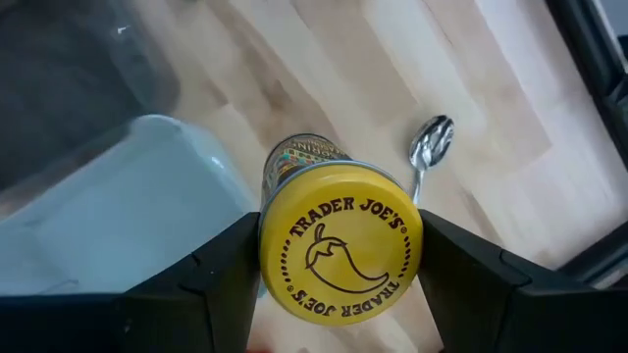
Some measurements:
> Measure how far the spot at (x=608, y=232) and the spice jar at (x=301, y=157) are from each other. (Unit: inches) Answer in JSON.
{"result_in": 14.3}
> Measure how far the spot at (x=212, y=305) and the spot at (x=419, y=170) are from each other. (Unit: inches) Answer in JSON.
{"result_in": 10.1}
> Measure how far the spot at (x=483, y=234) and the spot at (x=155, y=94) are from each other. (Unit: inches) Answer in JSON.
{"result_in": 12.7}
